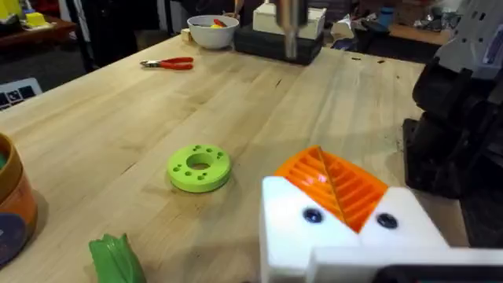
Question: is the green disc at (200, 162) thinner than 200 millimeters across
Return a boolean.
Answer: True

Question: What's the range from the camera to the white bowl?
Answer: 817 millimeters

